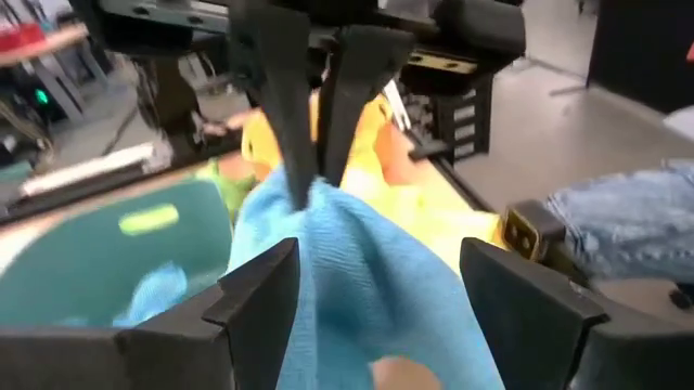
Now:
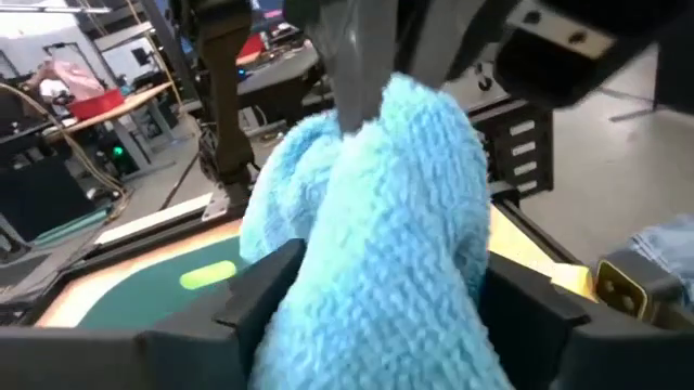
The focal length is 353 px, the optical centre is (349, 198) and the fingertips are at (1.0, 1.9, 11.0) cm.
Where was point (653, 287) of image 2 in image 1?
[544, 230]
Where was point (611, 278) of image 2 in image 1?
[515, 223]
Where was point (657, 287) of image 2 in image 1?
[547, 230]
